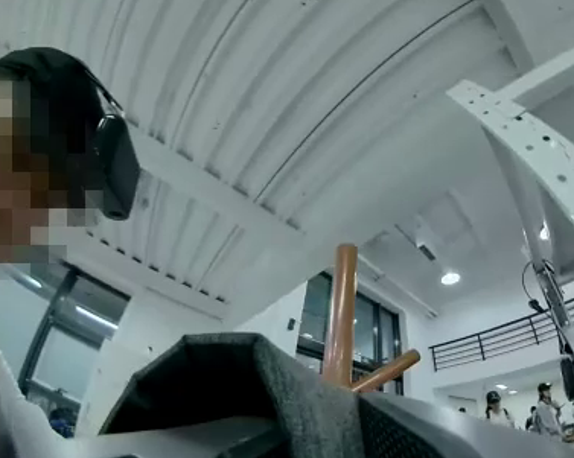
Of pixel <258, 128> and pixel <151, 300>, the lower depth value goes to pixel <258, 128>.
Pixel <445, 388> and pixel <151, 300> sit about six hundred seventy centimetres from each other.
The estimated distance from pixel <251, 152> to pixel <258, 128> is seventeen centimetres.
